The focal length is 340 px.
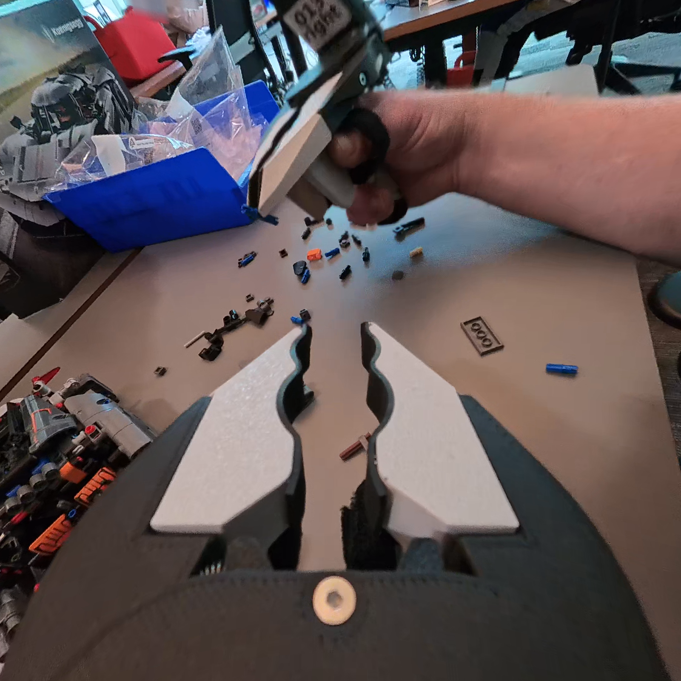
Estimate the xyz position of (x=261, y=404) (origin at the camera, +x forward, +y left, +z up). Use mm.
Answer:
(90, 21, -18)

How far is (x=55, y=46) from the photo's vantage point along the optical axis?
1.699ft

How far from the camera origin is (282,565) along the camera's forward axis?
0.18 m

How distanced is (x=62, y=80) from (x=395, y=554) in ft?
2.43

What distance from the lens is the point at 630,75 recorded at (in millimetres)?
1767

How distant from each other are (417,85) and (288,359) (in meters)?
2.91

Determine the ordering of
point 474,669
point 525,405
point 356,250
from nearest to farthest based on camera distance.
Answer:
1. point 474,669
2. point 525,405
3. point 356,250

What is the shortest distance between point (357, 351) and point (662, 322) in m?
1.16

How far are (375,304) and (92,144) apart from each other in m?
0.43

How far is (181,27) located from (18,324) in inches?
118.48

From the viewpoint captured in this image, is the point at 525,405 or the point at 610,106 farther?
the point at 610,106

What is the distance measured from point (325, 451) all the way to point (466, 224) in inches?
9.72

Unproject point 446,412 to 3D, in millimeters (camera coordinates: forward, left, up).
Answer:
(87, -27, -19)

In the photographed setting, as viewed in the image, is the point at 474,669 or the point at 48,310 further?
the point at 48,310

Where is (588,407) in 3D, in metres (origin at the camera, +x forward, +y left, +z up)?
(0.191, -0.139, -0.039)

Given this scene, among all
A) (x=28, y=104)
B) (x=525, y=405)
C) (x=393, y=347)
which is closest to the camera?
(x=393, y=347)

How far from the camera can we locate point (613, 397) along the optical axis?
0.626ft

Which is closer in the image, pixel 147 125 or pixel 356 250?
pixel 356 250

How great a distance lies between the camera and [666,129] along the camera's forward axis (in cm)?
21.5

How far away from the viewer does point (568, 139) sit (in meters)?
0.24

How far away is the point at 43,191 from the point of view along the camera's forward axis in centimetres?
48.4

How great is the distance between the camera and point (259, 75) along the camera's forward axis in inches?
90.21

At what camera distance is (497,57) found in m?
1.55
